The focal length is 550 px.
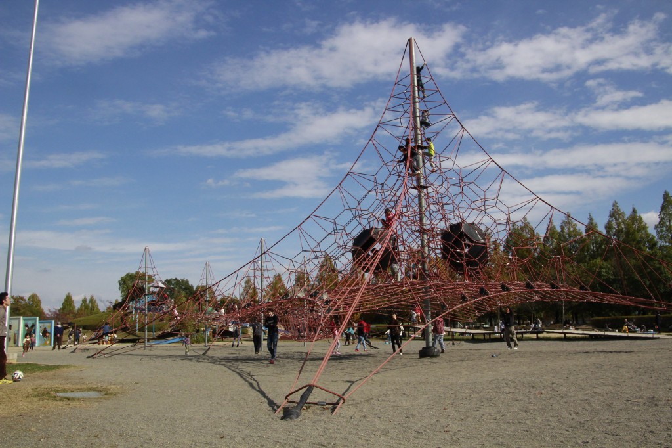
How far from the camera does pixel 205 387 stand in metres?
10.5

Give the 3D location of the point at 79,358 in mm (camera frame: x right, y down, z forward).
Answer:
(-8572, 4489, 18531)

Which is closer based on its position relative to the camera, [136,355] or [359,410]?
[359,410]

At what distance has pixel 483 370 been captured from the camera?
39.2ft

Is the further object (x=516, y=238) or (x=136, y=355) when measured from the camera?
(x=136, y=355)

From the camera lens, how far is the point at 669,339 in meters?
20.4

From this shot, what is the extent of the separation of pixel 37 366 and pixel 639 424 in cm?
1398

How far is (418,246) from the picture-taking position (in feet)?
46.8

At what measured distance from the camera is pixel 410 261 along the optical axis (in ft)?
42.5

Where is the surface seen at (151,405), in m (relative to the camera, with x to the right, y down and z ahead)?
(-2.81, 2.77, 8.47)

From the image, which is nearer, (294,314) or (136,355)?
(294,314)

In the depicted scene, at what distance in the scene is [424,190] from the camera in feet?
50.8

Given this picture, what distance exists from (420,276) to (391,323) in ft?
25.0

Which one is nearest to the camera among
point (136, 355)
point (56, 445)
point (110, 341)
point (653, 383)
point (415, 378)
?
point (56, 445)

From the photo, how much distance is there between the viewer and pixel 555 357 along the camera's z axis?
14.2 m

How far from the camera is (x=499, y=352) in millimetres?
17141

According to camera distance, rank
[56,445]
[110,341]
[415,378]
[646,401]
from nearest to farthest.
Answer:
[56,445] → [646,401] → [415,378] → [110,341]

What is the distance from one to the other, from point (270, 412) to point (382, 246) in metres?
4.56

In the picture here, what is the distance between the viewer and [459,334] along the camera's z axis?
104 ft

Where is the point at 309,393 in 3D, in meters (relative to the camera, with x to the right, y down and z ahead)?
(-0.38, 2.40, 7.84)

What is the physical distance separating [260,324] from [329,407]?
12.7m

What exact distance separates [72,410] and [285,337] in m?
9.18

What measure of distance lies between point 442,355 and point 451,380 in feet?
19.7
